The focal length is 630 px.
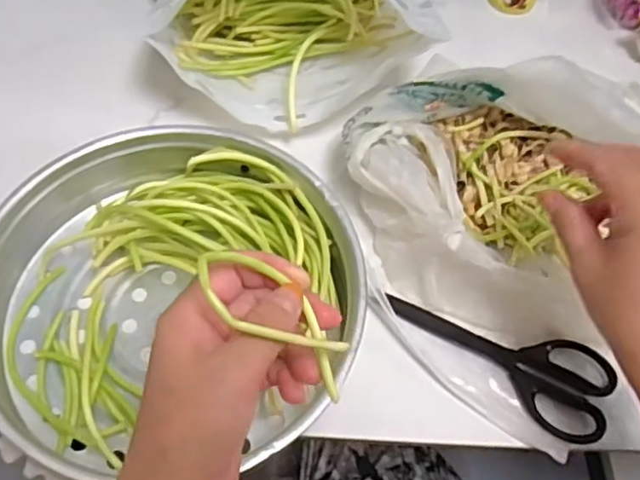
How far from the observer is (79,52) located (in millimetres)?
644

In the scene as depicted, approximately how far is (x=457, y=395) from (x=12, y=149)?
0.438 meters

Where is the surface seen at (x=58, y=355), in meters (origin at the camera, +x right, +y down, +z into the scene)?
(-0.181, 0.080, 0.432)

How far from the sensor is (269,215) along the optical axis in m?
0.483

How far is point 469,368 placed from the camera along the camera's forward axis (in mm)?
463

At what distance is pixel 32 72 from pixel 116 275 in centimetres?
27.7

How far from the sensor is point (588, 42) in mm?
690

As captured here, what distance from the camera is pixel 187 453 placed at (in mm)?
258

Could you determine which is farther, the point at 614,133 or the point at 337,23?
the point at 337,23

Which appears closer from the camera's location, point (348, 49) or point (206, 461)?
point (206, 461)

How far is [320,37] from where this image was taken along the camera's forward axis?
580 millimetres

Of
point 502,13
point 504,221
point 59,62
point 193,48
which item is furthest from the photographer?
point 502,13

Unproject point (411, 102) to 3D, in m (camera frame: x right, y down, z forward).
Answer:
(0.079, -0.120, 0.555)

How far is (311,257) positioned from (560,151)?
0.609 feet

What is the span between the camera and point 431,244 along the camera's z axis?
460 mm

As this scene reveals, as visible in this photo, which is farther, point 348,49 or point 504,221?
point 348,49

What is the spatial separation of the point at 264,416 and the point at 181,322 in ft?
0.542

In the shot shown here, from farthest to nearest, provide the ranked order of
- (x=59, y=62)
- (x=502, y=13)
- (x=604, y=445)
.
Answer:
(x=502, y=13), (x=59, y=62), (x=604, y=445)

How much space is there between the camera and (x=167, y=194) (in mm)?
473

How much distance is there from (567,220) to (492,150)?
0.569ft

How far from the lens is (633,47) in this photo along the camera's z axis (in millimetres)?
658

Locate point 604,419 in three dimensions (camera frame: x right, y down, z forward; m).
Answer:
(0.188, 0.119, 0.441)

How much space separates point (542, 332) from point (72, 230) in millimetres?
363
